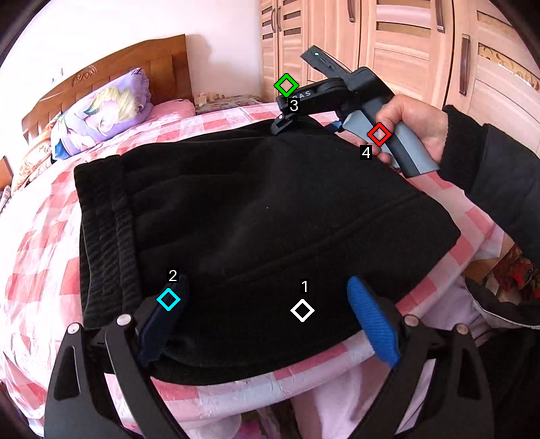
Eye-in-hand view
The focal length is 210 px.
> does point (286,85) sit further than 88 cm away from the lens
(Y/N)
Y
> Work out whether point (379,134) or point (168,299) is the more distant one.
Point (379,134)
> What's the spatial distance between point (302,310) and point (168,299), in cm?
~7.2 cm
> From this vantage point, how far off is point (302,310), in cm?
~11.0 cm
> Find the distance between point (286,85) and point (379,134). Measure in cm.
~130.0 cm
